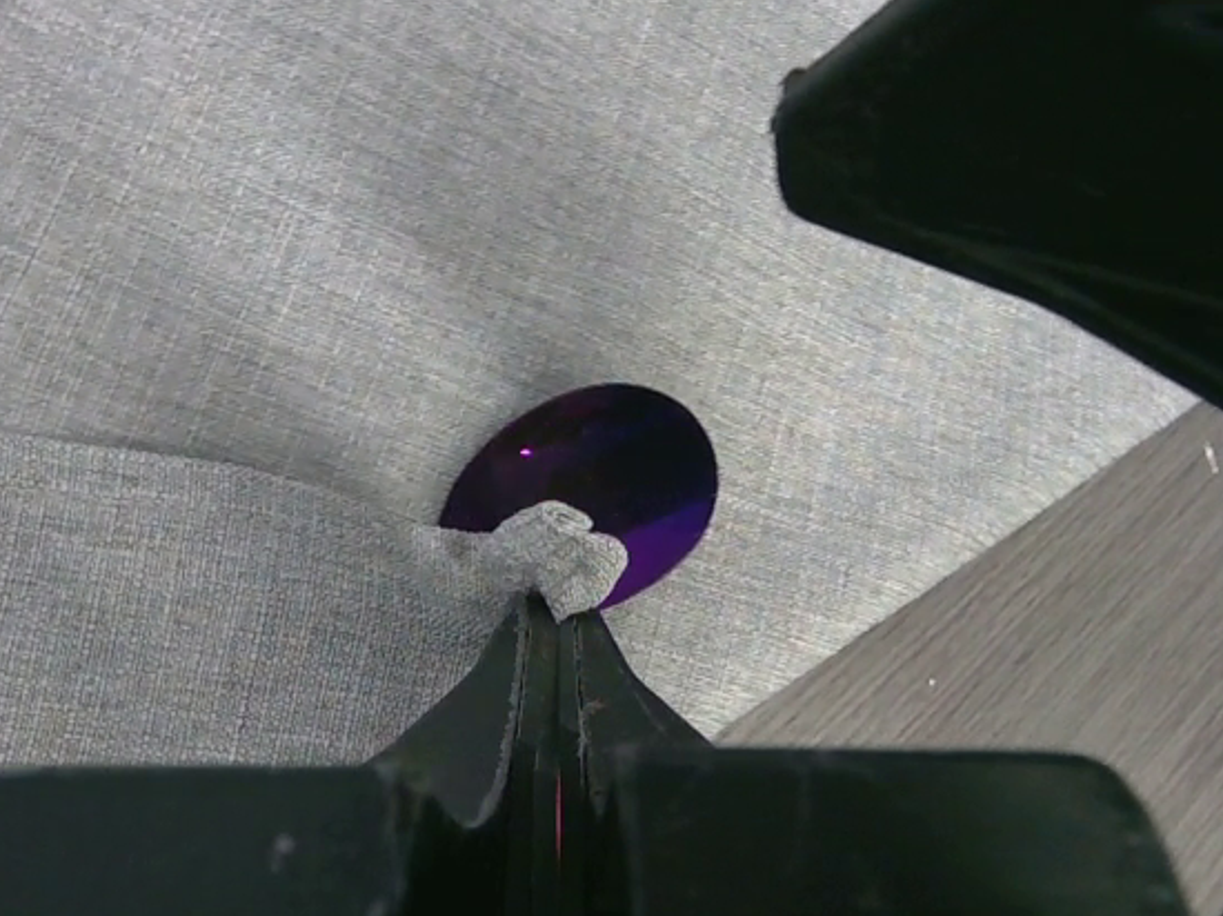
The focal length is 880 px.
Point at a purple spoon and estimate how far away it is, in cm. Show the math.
Location: (614, 450)
Endpoints: (499, 433), (702, 535)
Size in pixels = √((702 - 499)² + (535 - 433)²) = 227 px
Actual size ≈ 4.2 cm
Depth = focal length · actual size / size in pixels = 880 · 4.2 / 227 = 16.3 cm
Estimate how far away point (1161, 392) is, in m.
0.223
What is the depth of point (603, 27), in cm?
18.1
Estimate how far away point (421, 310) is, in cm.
16.5
